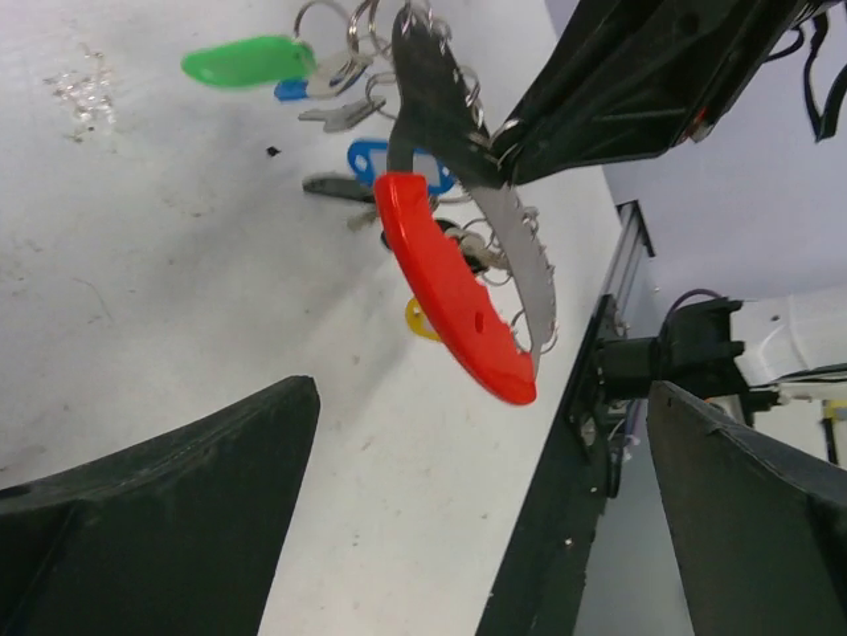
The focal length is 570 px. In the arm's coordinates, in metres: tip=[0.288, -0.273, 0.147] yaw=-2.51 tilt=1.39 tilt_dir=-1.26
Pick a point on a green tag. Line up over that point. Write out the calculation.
Green tag: at (224, 66)
Going straight down, the gripper lands at: (173, 424)
Gap right in the picture ≈ -0.018 m, after correcting for the viewing angle (in raw pixels, the point is right of the landing spot)
Gap up in the picture ≈ 0.145 m
Picture right, in the arm's axes = (cos(yaw), sin(yaw)) = (cos(-2.51), sin(-2.51)) = (-0.807, -0.590)
Picture up, in the arm's axes = (-sin(yaw), cos(yaw)) = (0.590, -0.807)
Move = gap right × picture right + gap up × picture up = -0.018 × (-0.807, -0.590) + 0.145 × (0.590, -0.807) = (0.100, -0.106) m
New position = tip + move = (0.288, -0.273) + (0.100, -0.106) = (0.388, -0.379) m
Distance to move = √(0.100² + (-0.106)²) = 0.146 m
Lined up already (within 0.02 m)? 0.146 ≥ 0.02, so no
